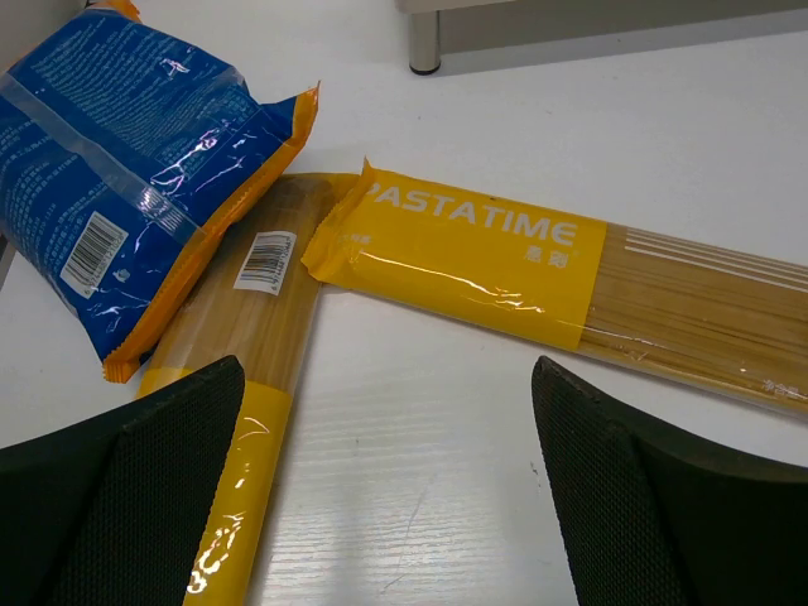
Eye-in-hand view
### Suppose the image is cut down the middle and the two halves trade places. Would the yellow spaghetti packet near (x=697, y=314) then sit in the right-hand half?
no

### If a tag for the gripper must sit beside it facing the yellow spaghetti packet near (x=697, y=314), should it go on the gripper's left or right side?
right

